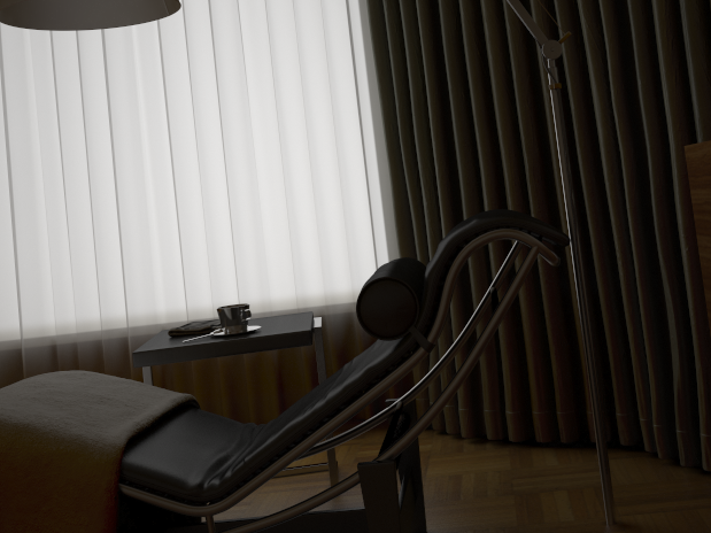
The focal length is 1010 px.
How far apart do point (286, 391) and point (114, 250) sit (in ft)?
2.86

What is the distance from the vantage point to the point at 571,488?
292 centimetres

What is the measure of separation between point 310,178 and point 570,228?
158 cm

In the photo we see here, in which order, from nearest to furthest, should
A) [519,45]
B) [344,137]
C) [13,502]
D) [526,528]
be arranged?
[13,502] → [526,528] → [519,45] → [344,137]

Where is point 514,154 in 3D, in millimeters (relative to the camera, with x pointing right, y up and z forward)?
(523, 367, 3314)

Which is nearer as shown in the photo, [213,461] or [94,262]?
[213,461]

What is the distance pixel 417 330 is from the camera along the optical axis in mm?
2086

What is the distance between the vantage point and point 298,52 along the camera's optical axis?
12.7ft

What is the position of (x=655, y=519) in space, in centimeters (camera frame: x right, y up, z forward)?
(74, -62, 258)

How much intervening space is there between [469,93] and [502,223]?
1490mm

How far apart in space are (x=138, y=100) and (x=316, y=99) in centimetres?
71

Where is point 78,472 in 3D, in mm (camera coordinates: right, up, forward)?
(-560, -411, 2162)

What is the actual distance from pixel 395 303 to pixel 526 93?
4.60ft

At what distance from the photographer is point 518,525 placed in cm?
267

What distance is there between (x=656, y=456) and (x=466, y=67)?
1372 mm

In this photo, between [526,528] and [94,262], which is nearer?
[526,528]

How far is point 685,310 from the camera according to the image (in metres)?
2.88

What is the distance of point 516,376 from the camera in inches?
134

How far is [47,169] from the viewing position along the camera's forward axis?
4.05m

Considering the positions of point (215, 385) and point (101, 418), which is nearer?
point (101, 418)

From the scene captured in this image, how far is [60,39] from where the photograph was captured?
4007 millimetres

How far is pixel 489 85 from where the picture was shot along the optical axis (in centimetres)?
339

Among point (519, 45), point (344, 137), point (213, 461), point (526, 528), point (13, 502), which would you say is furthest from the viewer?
point (344, 137)
